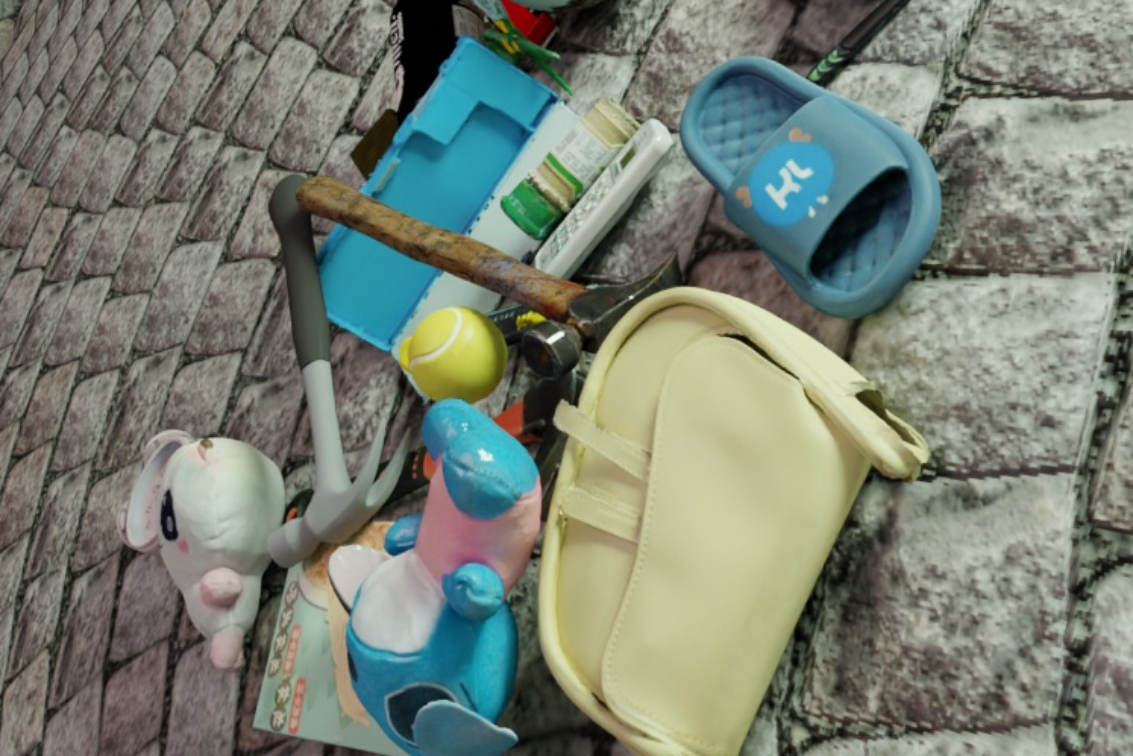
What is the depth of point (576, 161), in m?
0.953
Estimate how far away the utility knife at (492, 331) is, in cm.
97.2
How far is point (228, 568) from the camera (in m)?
1.040
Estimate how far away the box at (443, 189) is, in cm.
104.3
